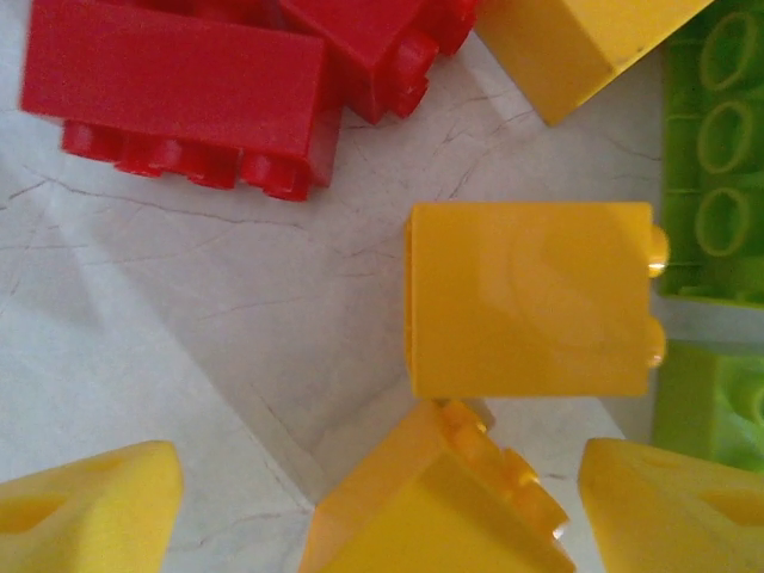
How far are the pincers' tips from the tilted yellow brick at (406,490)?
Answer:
Approx. 0.6 inches.
